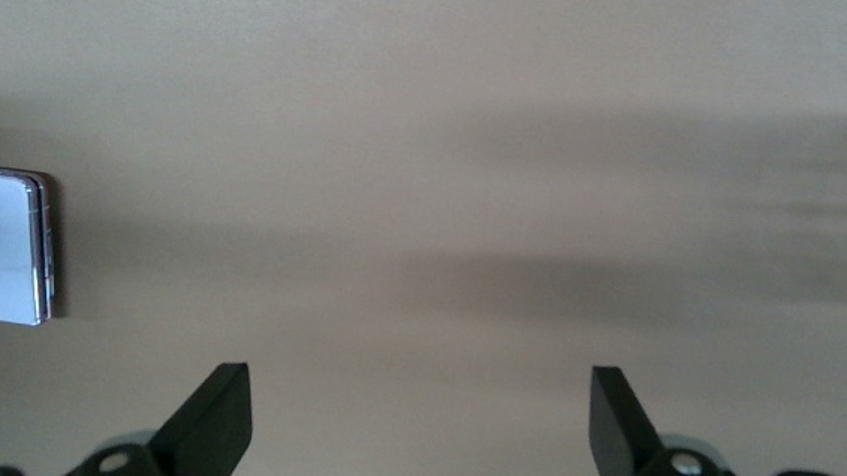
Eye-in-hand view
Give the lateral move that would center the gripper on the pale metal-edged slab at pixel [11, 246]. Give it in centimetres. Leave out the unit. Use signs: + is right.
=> -23.1
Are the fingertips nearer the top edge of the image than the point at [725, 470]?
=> yes
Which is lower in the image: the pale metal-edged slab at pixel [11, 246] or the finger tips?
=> the finger tips
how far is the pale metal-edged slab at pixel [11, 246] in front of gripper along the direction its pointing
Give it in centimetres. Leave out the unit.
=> 14.8
